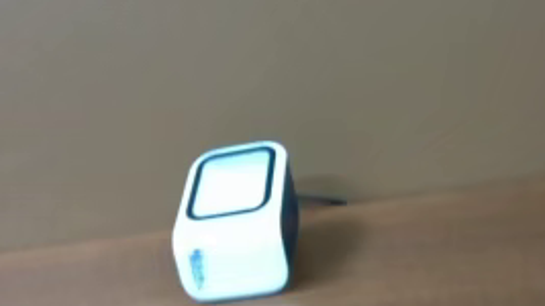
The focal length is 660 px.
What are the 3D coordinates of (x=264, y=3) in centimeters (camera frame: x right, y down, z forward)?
(-0.5, -12.9, 59.3)

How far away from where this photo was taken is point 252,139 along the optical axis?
64.5 cm

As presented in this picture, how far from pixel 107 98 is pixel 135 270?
16.7cm

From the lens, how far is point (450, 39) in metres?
0.568

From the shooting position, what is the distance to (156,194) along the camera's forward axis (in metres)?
0.690

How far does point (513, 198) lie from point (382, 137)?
0.131 meters

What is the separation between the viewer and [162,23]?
2.038 ft

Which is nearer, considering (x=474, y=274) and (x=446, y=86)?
(x=474, y=274)

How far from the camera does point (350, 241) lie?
1.877ft

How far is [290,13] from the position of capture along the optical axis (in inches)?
23.24

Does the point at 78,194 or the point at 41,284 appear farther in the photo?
the point at 78,194

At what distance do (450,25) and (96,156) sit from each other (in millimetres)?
367

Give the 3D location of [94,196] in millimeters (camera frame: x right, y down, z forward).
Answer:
(-182, 47, 707)

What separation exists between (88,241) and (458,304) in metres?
0.434

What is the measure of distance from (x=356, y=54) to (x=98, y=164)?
286mm

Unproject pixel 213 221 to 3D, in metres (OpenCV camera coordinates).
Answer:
(-0.045, 0.054, 0.526)

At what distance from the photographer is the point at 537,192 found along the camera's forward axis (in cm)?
56.7

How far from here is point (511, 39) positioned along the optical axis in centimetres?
55.6

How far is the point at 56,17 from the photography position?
0.642m

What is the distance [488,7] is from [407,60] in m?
0.081

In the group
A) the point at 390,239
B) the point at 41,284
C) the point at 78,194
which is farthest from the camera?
the point at 78,194

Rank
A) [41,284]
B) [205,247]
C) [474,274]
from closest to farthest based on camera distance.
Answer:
[474,274] → [205,247] → [41,284]

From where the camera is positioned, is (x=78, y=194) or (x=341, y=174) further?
(x=78, y=194)
